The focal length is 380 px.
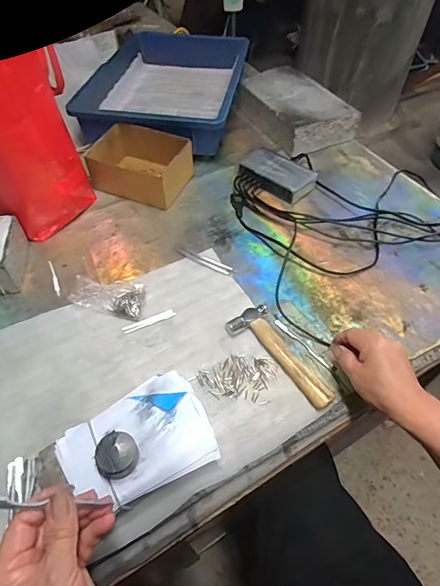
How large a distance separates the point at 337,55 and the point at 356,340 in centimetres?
136.6

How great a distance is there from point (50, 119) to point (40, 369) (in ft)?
1.07

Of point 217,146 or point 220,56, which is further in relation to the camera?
point 220,56

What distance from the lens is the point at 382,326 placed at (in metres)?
0.51

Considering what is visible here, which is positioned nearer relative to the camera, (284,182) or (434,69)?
(284,182)

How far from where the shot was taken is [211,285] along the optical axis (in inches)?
21.73

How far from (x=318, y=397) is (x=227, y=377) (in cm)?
10.9

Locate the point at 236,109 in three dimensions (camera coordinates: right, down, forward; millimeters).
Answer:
(37, -399, 827)

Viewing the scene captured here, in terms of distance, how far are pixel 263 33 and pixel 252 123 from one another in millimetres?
1337

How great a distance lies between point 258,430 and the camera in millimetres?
425

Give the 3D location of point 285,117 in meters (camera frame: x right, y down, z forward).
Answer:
(0.122, -0.328, 0.711)

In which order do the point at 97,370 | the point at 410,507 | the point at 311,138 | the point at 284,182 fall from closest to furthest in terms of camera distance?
the point at 97,370 < the point at 284,182 < the point at 311,138 < the point at 410,507

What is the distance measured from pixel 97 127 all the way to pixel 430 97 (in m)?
1.72

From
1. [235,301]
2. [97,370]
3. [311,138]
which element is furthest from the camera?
[311,138]

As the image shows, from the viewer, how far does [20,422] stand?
0.43m

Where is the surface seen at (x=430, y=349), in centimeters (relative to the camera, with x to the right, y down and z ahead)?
(26.0, 7.0, 46.9)

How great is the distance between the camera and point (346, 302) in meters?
0.53

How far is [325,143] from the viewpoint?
0.74 m

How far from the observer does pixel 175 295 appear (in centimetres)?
53.6

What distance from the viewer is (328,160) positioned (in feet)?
2.41

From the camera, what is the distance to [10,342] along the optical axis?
481 mm

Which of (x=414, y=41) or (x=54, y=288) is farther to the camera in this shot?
(x=414, y=41)

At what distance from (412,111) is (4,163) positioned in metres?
1.84
